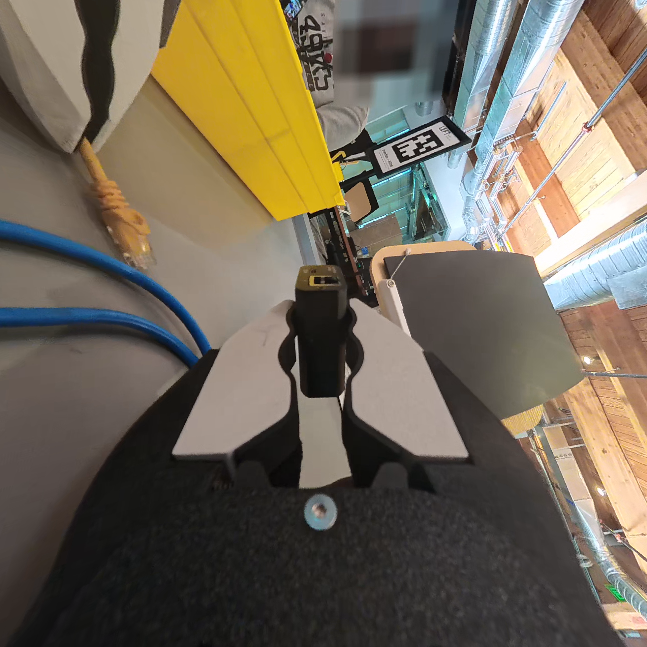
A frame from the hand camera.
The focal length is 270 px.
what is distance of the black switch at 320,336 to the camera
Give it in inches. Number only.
4.5

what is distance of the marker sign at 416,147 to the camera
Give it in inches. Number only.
38.7

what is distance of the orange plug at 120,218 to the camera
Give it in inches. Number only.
4.9

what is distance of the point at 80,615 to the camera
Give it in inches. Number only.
1.5

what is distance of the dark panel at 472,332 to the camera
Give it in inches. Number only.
17.8

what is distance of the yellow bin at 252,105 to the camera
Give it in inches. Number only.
9.0

